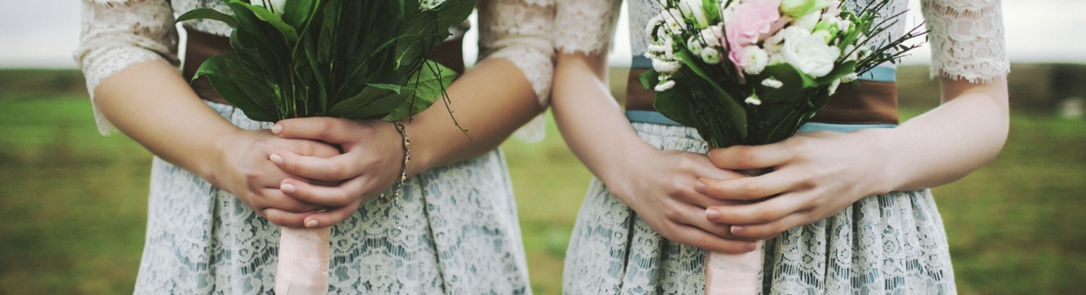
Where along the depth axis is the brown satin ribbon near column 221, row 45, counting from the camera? Looks like 28.2 in.
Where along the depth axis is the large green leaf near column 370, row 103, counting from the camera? Looks like 24.0 in.
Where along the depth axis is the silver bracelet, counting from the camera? Looks like 26.8 in.
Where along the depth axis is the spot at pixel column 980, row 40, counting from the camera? Looks like 26.2 in.
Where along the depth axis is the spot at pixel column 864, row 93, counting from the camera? Looks like 26.7 in.
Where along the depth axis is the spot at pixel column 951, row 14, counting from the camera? Looks like 26.3 in.
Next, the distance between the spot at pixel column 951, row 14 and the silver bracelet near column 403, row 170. It's about 19.3 in.
